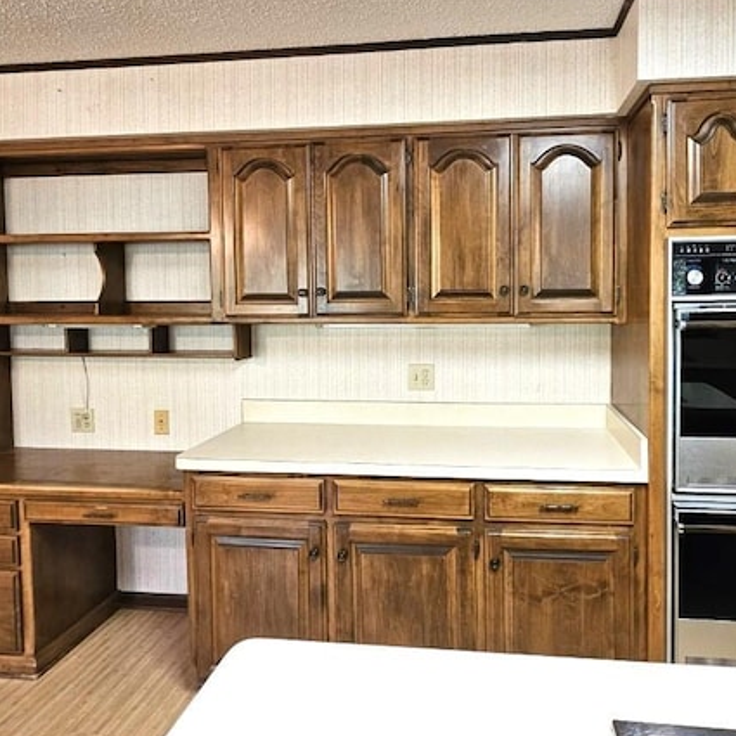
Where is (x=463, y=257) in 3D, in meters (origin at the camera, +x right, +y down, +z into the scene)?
(0.36, -0.42, 2.52)

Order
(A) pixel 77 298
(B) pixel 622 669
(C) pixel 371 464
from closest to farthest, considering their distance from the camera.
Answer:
(B) pixel 622 669, (C) pixel 371 464, (A) pixel 77 298

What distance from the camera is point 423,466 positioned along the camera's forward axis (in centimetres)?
236

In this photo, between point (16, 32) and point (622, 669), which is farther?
point (16, 32)

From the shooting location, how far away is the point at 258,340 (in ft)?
10.2

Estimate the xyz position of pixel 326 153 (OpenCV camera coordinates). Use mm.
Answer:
(-157, -832, 2579)

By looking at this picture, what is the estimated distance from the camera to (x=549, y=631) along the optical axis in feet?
7.59

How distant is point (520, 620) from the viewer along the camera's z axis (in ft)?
7.63

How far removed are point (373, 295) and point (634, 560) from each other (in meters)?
1.32

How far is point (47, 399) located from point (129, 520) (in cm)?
95

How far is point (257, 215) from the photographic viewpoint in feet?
8.81

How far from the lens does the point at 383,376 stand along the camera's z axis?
3.00 m

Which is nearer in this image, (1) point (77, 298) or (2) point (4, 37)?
(2) point (4, 37)

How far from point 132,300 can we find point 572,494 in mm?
2099

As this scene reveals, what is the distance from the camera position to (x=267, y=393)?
312cm

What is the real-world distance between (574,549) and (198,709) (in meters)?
1.59

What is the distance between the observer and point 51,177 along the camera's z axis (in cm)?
315

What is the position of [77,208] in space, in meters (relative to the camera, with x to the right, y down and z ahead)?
(-1.31, -0.73, 3.16)

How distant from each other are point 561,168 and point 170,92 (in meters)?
1.54

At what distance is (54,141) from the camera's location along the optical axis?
9.07ft

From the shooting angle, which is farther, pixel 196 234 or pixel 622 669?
pixel 196 234

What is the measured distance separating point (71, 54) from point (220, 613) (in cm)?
217

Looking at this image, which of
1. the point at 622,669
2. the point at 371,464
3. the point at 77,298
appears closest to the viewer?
the point at 622,669
